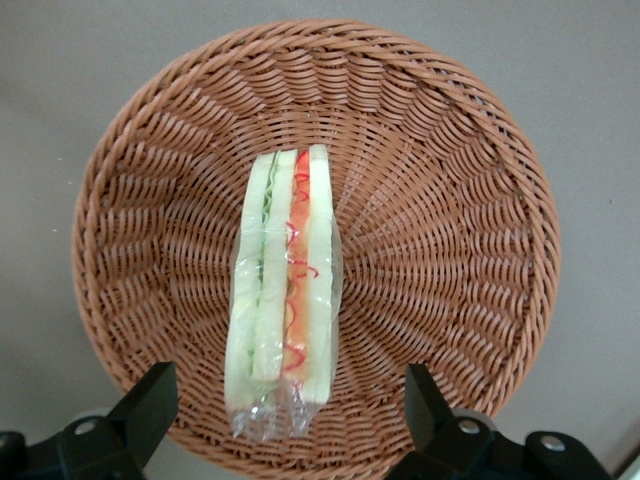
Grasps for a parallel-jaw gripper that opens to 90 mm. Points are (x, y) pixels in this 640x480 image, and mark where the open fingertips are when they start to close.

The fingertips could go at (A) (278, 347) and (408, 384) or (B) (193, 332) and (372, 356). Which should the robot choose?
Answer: B

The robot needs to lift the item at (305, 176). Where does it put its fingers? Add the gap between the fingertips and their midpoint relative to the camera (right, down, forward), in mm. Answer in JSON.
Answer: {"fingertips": [[215, 308], [347, 303]], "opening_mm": 66, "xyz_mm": [-21, 30, 192]}

